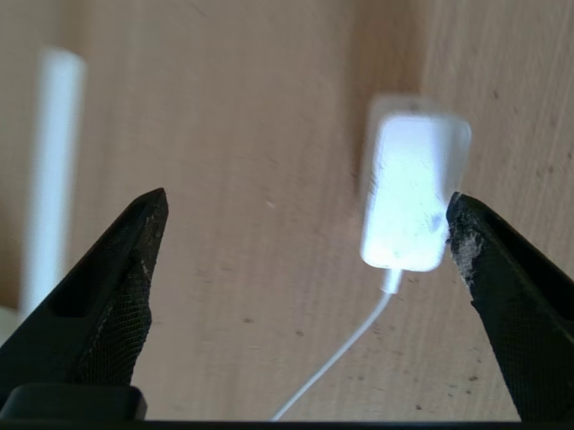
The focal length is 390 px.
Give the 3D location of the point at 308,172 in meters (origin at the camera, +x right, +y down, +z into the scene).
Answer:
(0.012, -0.023, 0.218)

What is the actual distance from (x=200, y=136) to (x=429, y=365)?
181mm

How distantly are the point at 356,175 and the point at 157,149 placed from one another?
120 mm

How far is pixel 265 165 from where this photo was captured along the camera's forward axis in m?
0.223

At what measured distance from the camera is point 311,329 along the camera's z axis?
8.55 inches

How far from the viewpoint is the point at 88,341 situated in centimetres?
6.2

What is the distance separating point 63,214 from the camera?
0.242 meters

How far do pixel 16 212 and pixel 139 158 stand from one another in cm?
9.2

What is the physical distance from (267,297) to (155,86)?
14.3cm

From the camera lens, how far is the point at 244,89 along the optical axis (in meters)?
0.224

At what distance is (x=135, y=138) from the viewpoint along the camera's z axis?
235 mm

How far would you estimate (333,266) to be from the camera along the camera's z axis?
0.215 metres

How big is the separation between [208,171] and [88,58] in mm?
104

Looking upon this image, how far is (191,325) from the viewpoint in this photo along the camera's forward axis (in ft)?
0.750

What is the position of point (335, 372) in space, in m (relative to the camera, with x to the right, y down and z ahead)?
(0.027, 0.088, 0.215)

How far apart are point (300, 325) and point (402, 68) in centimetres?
15.1

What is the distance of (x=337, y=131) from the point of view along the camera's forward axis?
0.707ft

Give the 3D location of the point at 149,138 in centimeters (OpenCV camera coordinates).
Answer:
(-8.4, -4.6, 23.4)
